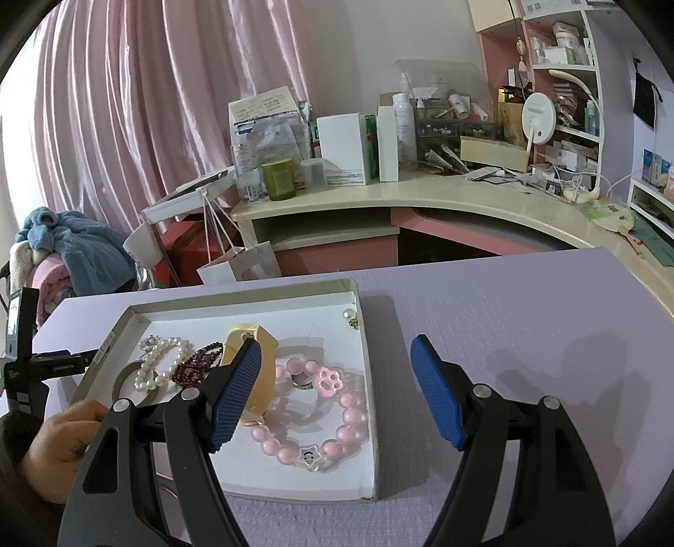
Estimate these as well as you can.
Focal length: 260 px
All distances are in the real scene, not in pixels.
Query: what is distance between the point at <424, 485> and the point at <211, 328>
Result: 9.6 inches
Query: Looking at this photo, what's the depth of the point at <199, 291>?
Result: 12.5 inches
Query: Tell me whether the point at <424, 485> is closer to the camera than the point at <172, 389>.
Result: Yep
Query: Does the point at <355, 130> appear deeper in the image than the point at <293, 298>?
Result: Yep
Query: How far does the point at <211, 328> lie from the point of view of this shot?
Result: 9.9 inches
Query: How far does the camera sit from the point at <370, 204>?
Result: 21.6 inches
Query: How much is the distance from the point at <370, 204> to the point at <293, 298>?
Result: 14.2 inches
